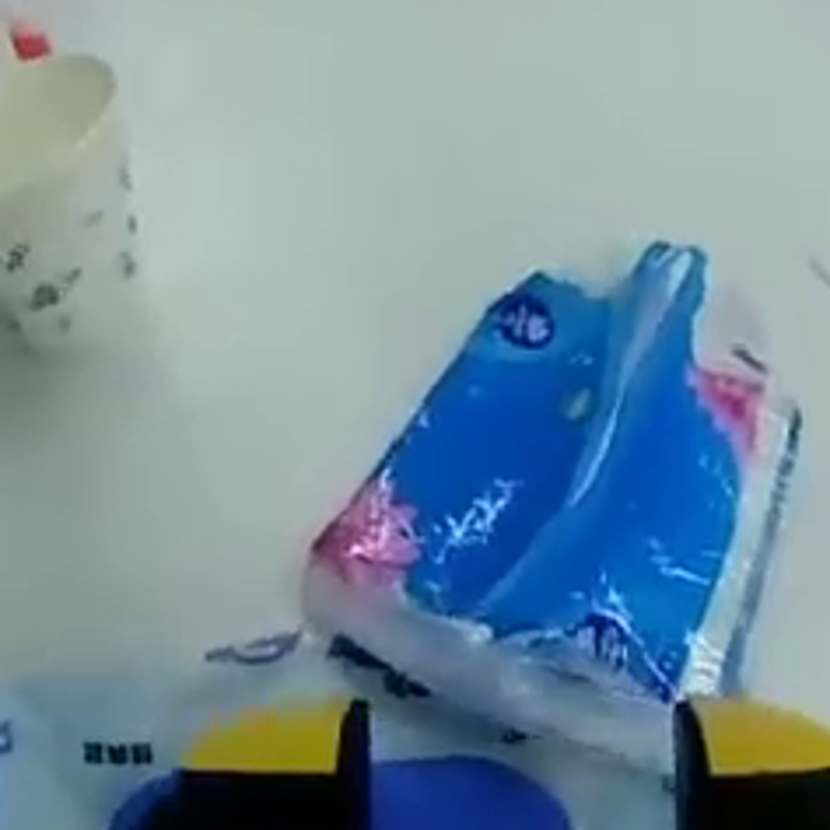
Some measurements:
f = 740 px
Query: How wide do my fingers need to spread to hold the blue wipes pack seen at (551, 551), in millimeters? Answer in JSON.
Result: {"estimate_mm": 109}
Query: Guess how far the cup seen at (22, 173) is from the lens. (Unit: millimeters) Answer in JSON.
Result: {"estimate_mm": 161}
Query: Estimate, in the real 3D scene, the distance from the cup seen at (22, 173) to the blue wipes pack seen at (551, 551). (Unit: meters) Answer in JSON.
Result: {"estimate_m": 0.169}
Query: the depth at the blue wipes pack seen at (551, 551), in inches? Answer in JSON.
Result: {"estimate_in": 6.2}
